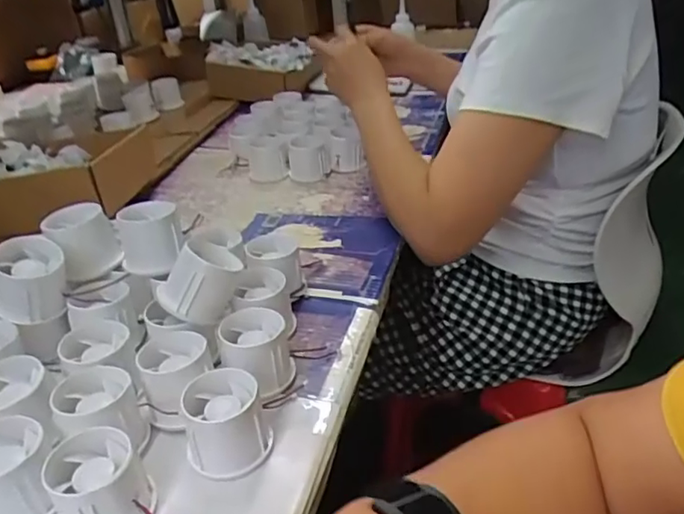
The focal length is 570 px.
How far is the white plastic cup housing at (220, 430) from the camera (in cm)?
39.1
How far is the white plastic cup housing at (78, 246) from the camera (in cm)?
51.2
